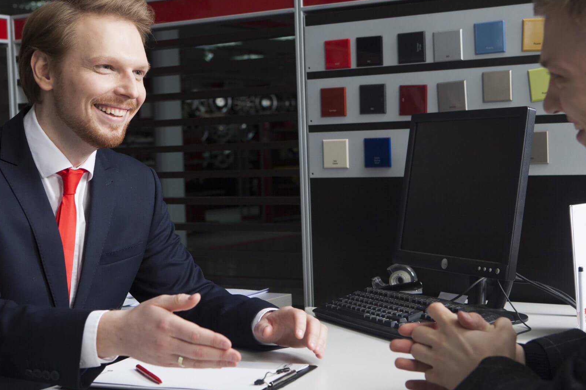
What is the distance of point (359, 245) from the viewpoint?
2.47 meters

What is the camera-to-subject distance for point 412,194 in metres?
2.01

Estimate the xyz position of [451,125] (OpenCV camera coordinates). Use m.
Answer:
(0.43, -0.19, 1.93)

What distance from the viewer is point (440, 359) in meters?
1.12

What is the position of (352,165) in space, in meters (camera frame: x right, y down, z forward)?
(0.20, -0.10, 2.45)

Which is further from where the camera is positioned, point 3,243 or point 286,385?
point 3,243

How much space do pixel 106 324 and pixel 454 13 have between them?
156 centimetres

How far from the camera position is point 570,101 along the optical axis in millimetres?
989

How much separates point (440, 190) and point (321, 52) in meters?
0.80

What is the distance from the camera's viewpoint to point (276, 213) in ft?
37.8

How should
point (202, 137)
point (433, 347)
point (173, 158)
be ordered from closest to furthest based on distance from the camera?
point (433, 347) < point (173, 158) < point (202, 137)

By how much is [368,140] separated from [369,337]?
96cm

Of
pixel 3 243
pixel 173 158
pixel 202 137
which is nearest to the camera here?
pixel 3 243

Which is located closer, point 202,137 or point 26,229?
point 26,229

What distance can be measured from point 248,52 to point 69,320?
13997 mm

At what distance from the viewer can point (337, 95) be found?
8.04ft

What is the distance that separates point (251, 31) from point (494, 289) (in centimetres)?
150

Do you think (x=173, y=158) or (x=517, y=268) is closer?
(x=517, y=268)

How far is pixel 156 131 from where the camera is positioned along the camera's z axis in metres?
7.19

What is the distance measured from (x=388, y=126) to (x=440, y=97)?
199mm

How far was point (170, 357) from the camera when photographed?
115cm

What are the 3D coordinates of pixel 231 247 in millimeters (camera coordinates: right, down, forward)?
(-689, 584, 7898)

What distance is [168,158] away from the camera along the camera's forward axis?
8790mm
